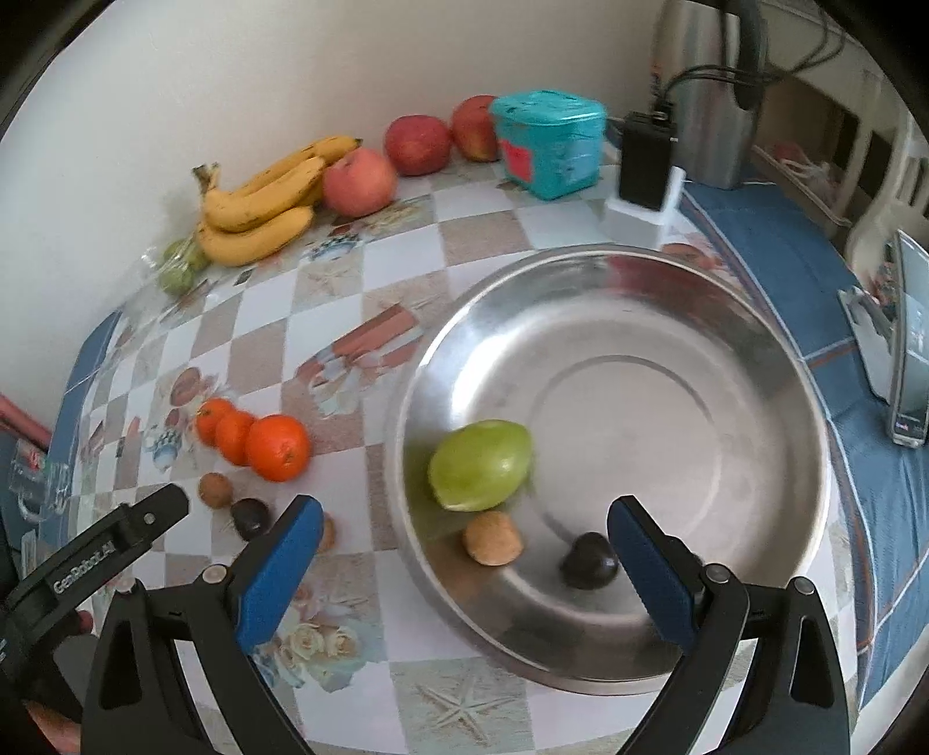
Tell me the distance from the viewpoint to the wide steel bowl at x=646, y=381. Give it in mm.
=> 185
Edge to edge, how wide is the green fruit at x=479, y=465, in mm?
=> 48
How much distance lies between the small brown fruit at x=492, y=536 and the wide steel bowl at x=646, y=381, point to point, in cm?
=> 12.2
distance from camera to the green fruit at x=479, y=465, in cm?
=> 15.0
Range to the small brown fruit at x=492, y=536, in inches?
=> 5.8
